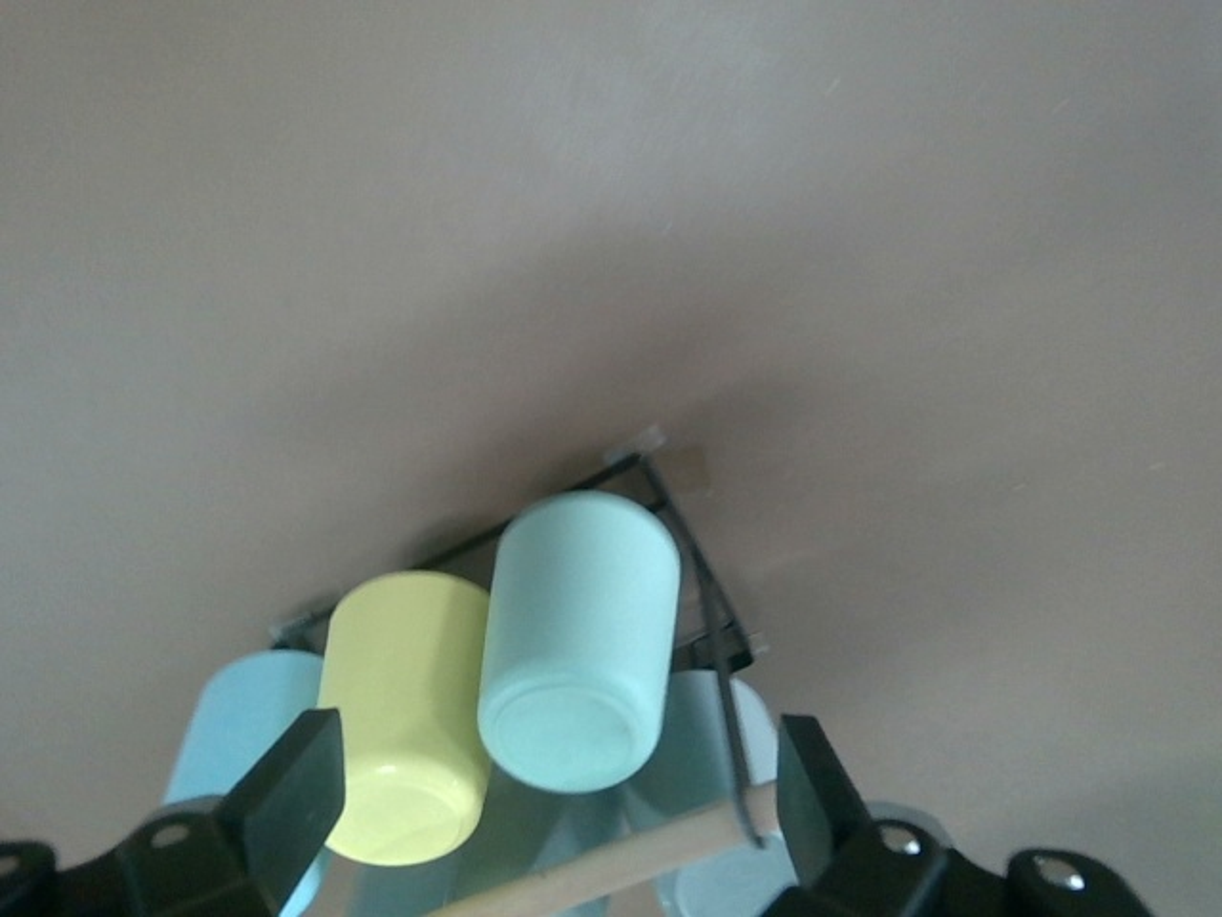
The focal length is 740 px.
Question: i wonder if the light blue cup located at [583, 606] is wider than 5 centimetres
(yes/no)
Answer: yes

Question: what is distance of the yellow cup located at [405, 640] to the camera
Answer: 0.26 metres

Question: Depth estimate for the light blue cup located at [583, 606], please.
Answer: 0.24 metres

